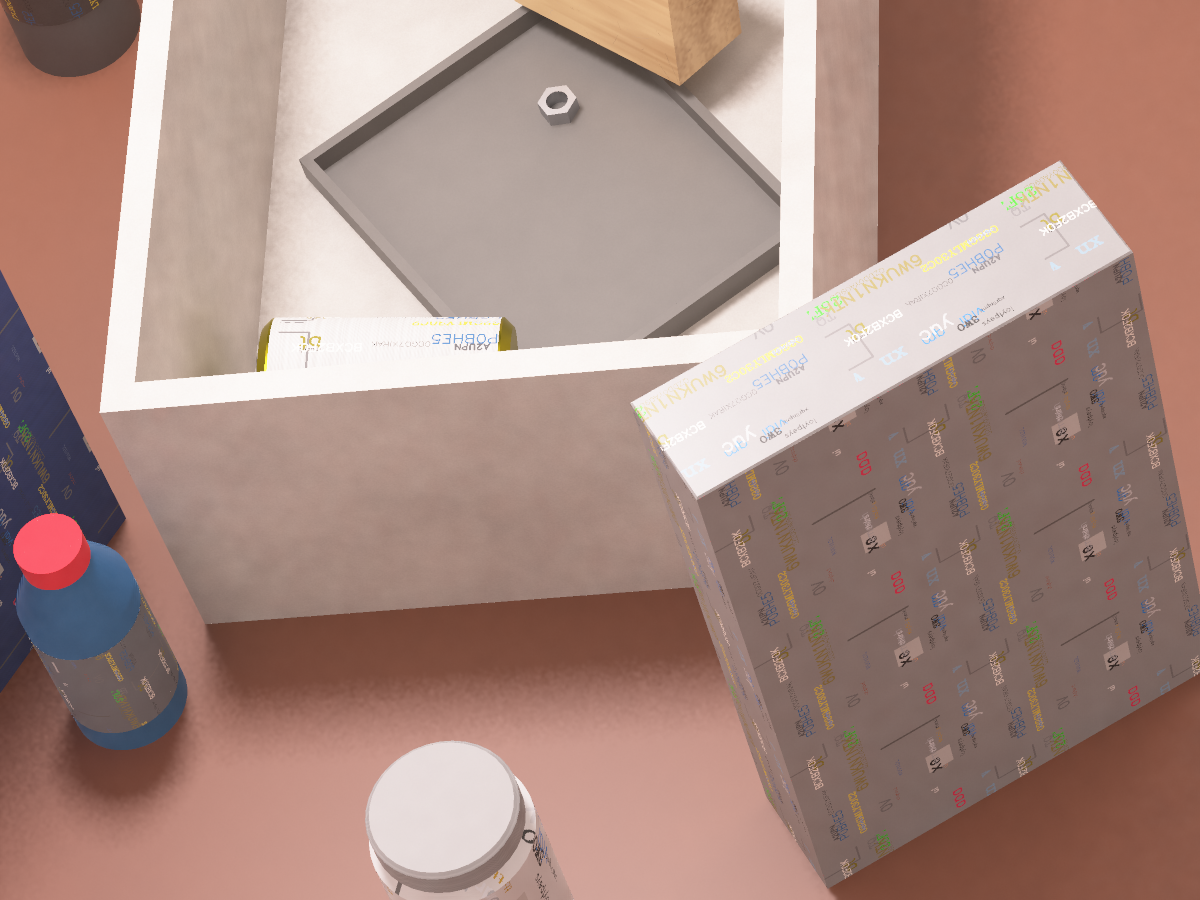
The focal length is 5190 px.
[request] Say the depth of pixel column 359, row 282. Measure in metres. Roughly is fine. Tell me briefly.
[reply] The depth is 2.4m.
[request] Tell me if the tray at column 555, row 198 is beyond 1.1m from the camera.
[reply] yes
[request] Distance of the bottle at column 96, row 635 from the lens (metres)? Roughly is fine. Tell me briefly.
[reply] Close to 2.2m.
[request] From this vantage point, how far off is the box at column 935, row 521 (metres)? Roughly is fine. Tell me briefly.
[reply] It's roughly 2.0m from the lens.
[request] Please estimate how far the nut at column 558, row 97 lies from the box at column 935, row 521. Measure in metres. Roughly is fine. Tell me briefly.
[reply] About 0.5m apart.
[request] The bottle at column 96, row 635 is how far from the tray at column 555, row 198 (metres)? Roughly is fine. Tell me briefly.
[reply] Best guess: 0.3m.
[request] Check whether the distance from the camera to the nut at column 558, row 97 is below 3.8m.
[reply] yes
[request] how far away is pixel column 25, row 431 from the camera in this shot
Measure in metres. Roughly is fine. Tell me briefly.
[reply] Pixel column 25, row 431 sits about 2.2m away.
